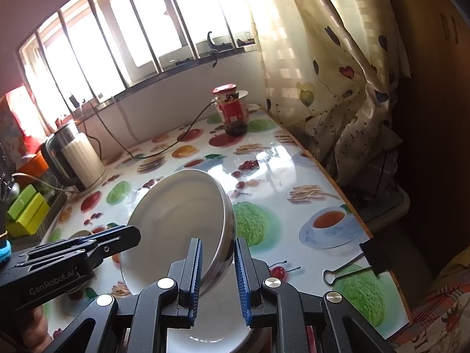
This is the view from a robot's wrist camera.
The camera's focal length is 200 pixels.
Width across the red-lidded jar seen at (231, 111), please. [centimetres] 6.5 centimetres
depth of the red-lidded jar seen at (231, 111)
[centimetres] 49.3 centimetres
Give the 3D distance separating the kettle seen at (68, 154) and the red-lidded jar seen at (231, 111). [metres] 0.507 metres
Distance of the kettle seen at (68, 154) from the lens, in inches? 19.8 inches
